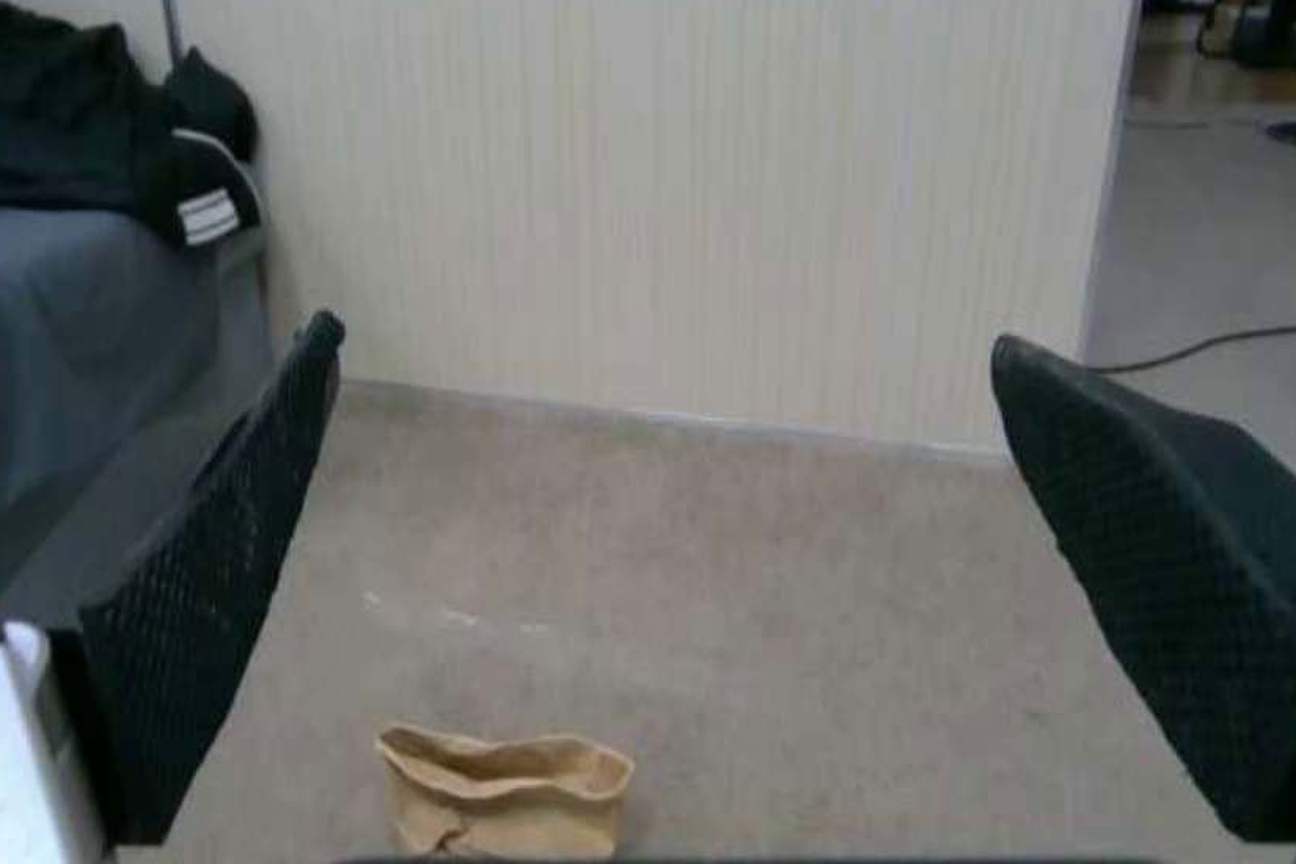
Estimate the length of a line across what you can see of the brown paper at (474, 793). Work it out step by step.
Real span: about 18.4 cm
Opposite edges: (390, 789), (619, 802)
Apparent span = sqrt((619 - 390)^2 + (802 - 789)^2) = 229 px
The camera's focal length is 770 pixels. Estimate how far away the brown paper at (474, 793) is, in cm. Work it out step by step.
Depth = focal length * real span / apparent span = 770 * 18.4 / 229 = 61.9 cm
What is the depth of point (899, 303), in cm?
105.2
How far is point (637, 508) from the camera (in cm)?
99.0
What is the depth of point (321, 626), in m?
0.831
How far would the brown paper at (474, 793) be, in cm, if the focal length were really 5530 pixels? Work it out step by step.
Depth = focal length * real span / apparent span = 5530 * 18.4 / 229 = 444.3 cm
